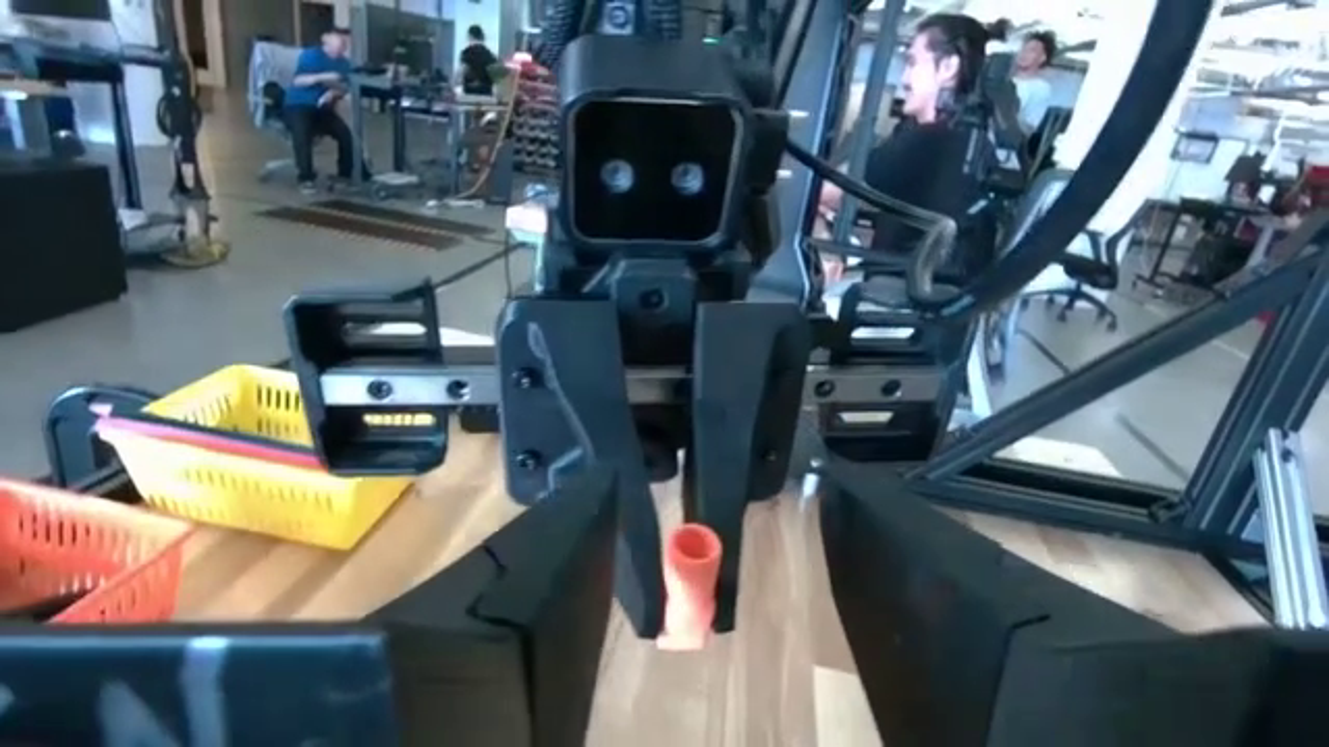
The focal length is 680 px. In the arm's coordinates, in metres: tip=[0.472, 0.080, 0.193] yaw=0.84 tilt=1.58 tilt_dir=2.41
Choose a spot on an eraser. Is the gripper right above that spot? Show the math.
Eraser: at (690, 582)
Going straight down, the gripper lands: below the picture
Offset right in the picture ~ -0.004 m
Offset up in the picture ~ 0.006 m
Picture right, in the arm's axes = (cos(yaw), sin(yaw)) = (cos(0.84), sin(0.84)) = (0.667, 0.745)
Picture up, in the arm's axes = (-sin(yaw), cos(yaw)) = (-0.745, 0.667)
Move = offset right * picture right + offset up * picture up = -0.004 * (0.667, 0.745) + 0.006 * (-0.745, 0.667) = (-0.007, 0.001) m
New position = tip + move = (0.472, 0.080) + (-0.007, 0.001) = (0.465, 0.081) m
Distance to move = sqrt((-0.007)**2 + 0.001**2) = 0.007 m
Lined up (within 0.02 m)? 0.007 < 0.02, so yes
